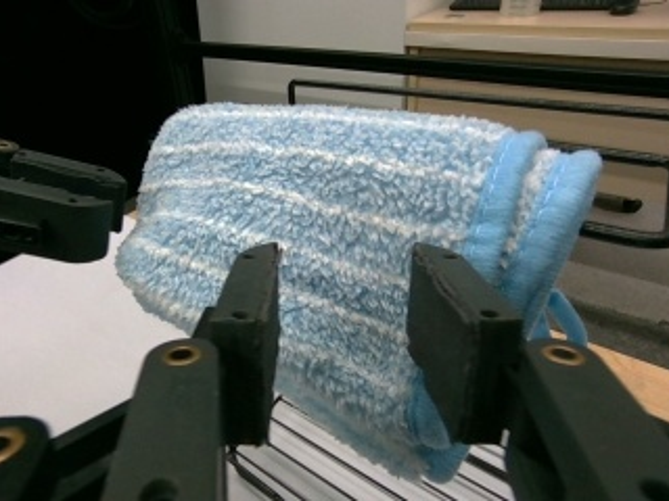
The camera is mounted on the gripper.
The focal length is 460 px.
the towel @ [335, 209] z-depth - 6.0 inches
the point at [241, 40] depth (from camera) - 63.5 inches
closer: the point at [628, 370] or the point at [182, 243] - The point at [182, 243]
